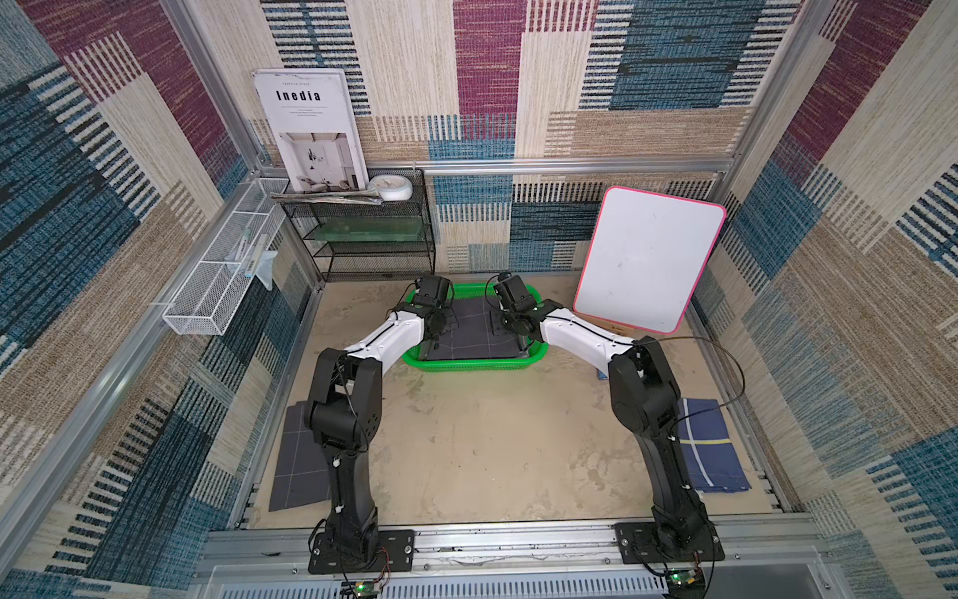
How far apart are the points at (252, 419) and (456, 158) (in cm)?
81.7
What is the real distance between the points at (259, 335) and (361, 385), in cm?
58.9
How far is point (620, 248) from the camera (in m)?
0.956
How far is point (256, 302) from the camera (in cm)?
94.9
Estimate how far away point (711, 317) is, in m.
1.106
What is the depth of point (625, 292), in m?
0.972
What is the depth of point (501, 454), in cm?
87.5
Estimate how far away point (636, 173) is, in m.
1.006
